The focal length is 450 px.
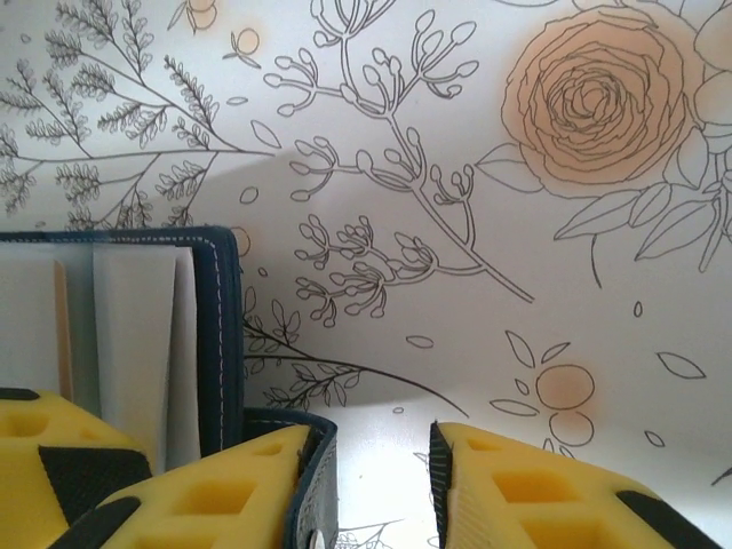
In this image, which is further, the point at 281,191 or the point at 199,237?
the point at 281,191

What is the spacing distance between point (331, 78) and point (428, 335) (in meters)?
0.071

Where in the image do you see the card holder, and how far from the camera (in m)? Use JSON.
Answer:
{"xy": [217, 331], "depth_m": 0.095}

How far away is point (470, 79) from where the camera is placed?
0.343ft

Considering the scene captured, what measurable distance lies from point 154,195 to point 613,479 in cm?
13.4

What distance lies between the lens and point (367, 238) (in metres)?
0.116

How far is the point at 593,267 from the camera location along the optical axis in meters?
0.100

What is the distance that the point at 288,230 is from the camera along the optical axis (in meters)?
0.122

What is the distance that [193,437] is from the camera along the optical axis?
102mm

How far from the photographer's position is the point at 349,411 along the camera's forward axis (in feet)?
0.399

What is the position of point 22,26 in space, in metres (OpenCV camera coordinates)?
(-0.114, -0.081, 0.145)

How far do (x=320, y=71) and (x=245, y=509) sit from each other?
3.98 inches

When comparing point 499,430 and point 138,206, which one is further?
point 138,206

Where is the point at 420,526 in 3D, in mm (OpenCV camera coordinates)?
(14, 67, 118)

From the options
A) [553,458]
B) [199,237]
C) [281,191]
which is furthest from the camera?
[281,191]

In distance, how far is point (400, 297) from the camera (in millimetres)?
114

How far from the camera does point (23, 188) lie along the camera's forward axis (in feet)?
0.496
